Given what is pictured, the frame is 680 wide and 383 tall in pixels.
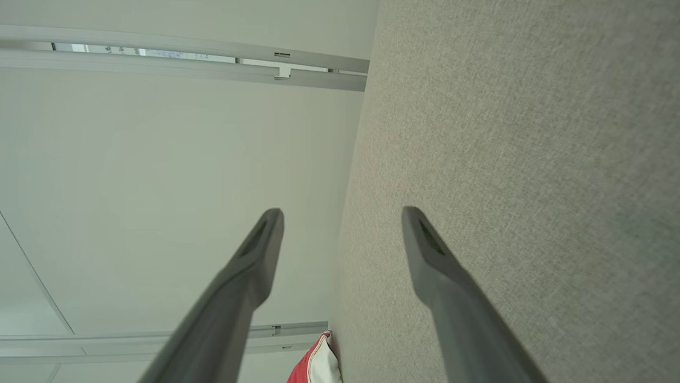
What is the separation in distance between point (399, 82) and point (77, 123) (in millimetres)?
787

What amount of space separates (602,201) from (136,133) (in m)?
0.86

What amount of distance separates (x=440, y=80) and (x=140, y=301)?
1197 mm

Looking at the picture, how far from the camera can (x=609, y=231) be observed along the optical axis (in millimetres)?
117

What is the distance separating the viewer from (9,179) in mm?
714

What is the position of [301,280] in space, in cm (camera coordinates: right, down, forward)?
(-13.8, 32.5, 108.3)

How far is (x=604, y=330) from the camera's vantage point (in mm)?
120

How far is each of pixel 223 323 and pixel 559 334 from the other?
5.98 inches

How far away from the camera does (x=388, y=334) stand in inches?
12.28

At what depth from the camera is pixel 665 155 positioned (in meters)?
0.10

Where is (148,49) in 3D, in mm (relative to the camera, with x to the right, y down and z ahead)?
(-417, -310, 626)

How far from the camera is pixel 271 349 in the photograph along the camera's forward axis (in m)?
1.07

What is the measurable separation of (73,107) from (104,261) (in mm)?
491

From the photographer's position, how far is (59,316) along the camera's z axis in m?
0.97

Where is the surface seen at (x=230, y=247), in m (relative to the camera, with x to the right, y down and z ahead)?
(-0.350, 0.179, 0.943)

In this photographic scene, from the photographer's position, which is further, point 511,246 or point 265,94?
point 265,94

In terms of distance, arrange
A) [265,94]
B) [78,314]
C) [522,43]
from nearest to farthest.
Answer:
[522,43]
[265,94]
[78,314]

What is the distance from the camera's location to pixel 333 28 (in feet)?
2.19

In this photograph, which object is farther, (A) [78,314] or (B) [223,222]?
(A) [78,314]

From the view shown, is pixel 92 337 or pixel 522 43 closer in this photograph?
pixel 522 43

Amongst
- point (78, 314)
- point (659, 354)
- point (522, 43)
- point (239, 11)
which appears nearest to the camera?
point (659, 354)

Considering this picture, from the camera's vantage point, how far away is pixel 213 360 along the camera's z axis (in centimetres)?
6.0

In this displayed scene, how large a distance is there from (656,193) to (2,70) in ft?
3.33
